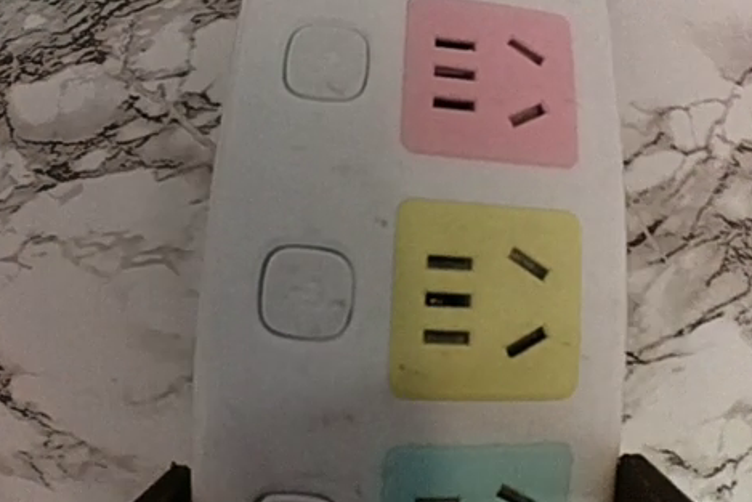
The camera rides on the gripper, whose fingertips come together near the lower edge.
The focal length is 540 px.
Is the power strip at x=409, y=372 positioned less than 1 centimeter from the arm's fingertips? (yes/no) no
